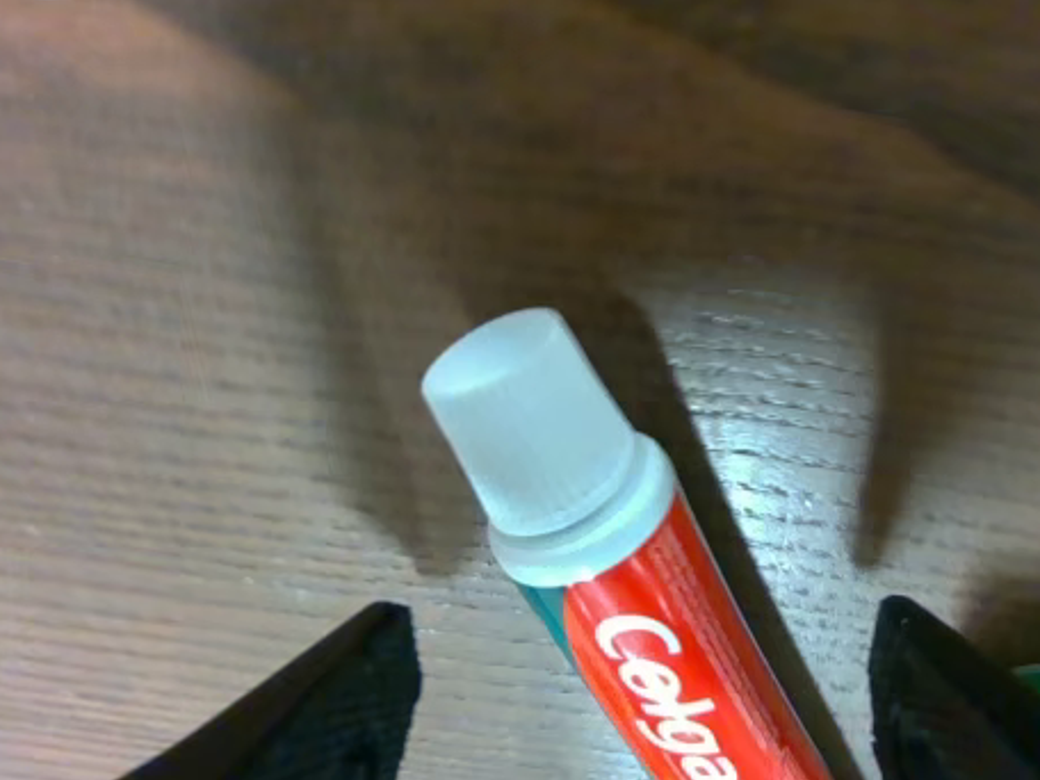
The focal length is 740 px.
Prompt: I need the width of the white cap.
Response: 0.7 inches.

